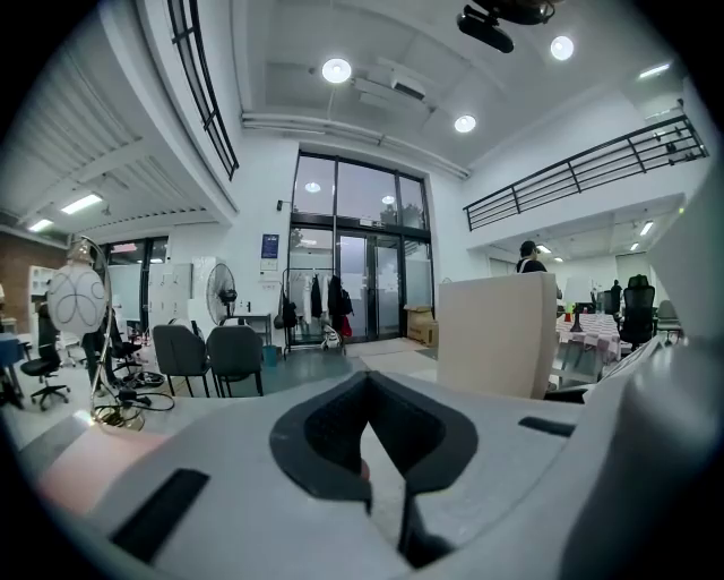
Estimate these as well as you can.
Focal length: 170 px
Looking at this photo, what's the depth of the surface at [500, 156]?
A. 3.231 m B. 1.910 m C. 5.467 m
A.

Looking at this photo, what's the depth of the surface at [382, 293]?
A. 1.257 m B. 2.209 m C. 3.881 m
C.

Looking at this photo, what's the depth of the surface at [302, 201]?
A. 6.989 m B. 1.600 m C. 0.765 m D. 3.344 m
D.

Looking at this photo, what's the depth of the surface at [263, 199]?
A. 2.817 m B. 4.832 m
A.

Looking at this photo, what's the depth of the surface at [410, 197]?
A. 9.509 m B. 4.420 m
B.

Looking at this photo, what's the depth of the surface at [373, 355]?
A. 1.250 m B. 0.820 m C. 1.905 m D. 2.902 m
D.

